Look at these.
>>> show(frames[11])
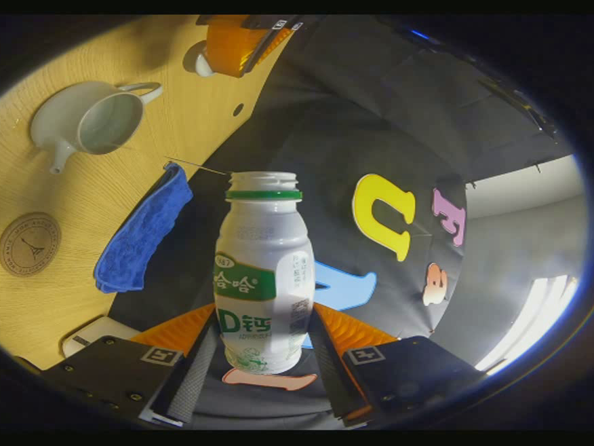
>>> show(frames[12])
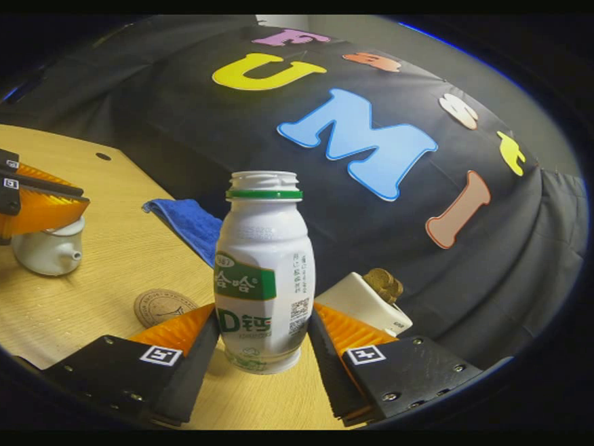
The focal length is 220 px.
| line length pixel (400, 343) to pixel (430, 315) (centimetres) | 56 |
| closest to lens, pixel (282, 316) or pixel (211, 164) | pixel (282, 316) |
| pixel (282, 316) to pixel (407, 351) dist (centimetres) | 7 |
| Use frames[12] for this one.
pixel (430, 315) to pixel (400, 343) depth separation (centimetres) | 40 |
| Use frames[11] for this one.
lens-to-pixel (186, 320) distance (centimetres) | 11 |
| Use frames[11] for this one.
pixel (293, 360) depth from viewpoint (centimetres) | 13 |
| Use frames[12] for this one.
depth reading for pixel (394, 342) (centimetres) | 8 |
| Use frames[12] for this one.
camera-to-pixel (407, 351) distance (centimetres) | 7 |
